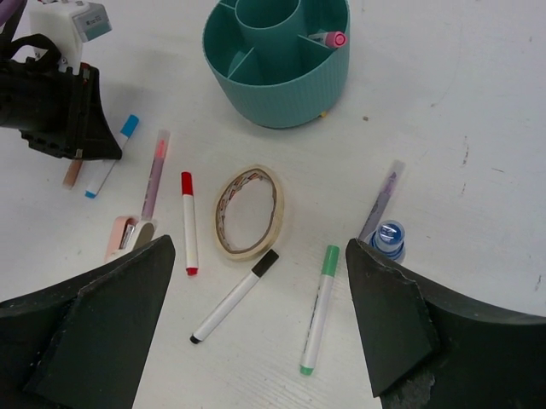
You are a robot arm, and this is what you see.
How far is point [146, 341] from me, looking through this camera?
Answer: 12.1 cm
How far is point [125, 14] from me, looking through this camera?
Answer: 53.0 cm
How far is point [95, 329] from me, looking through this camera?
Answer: 8.5 cm
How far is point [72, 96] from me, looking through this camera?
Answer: 33.1 cm
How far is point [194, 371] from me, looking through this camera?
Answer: 33.2 cm
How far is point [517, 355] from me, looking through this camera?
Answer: 5.1 cm
